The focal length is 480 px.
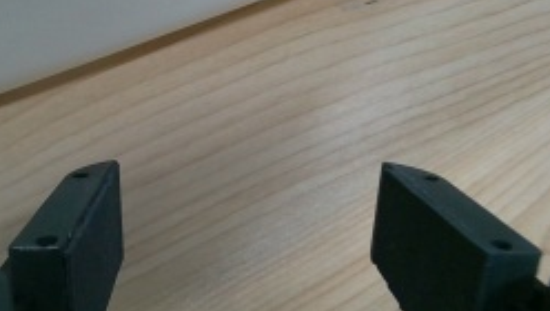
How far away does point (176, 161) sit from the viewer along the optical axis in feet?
0.465

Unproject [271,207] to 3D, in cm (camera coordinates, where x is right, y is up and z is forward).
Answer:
(-0.1, -1.5, 14.3)

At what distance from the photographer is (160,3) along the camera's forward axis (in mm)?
138

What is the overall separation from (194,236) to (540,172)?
119mm

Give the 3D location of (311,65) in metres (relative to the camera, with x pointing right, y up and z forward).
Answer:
(0.012, 0.031, 0.174)

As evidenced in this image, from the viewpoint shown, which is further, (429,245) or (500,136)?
(500,136)

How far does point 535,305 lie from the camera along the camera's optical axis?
0.247 ft

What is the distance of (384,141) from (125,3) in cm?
9.3

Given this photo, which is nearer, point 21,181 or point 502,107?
point 21,181

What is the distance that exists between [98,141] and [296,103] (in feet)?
0.216

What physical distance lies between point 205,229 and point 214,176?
0.68 inches

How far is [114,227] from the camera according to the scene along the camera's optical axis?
0.299ft

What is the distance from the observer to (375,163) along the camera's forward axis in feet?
0.526

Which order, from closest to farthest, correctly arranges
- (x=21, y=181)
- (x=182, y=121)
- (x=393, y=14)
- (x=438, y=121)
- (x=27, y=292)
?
(x=27, y=292) → (x=21, y=181) → (x=182, y=121) → (x=438, y=121) → (x=393, y=14)

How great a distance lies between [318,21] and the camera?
18.6cm

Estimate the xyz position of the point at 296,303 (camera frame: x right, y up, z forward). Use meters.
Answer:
(0.005, -0.040, 0.131)

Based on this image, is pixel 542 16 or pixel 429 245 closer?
pixel 429 245

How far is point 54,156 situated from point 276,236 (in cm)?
6.8

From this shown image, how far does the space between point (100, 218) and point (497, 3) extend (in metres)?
0.195

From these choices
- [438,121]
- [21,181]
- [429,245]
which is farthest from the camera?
[438,121]

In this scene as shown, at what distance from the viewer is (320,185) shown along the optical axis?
0.151 metres

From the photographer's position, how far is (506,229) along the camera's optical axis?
80mm

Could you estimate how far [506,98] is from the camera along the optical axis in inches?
7.44
